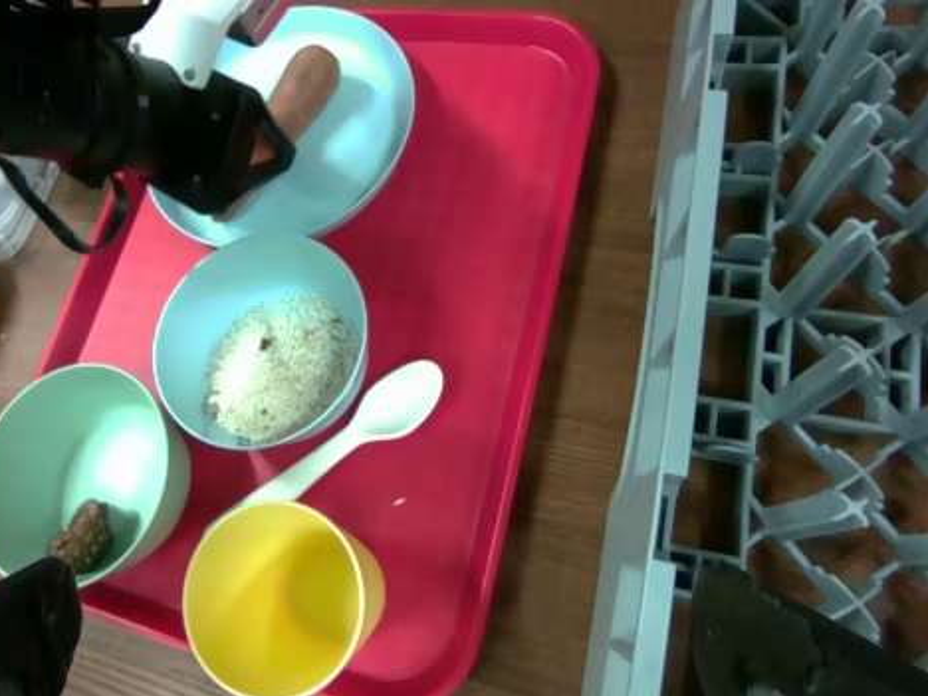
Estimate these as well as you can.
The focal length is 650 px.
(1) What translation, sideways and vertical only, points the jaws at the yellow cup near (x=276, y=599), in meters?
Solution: left: 0.054 meters, down: 0.172 meters
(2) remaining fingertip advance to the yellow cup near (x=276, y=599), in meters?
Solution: 0.168 meters
